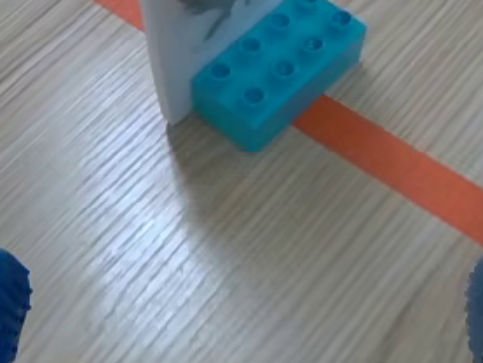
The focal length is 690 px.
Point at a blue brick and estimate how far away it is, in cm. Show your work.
Location: (295, 53)
Endpoints: (215, 124), (341, 9)
Span in pixels = sqrt((341 - 215)^2 + (124 - 9)^2) = 171 px
Real span: about 6.3 cm
Distance = focal length * real span / span in pixels = 690 * 6.3 / 171 = 25.4 cm
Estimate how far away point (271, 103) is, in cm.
24.0
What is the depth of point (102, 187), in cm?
25.4
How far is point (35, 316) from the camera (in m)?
0.23
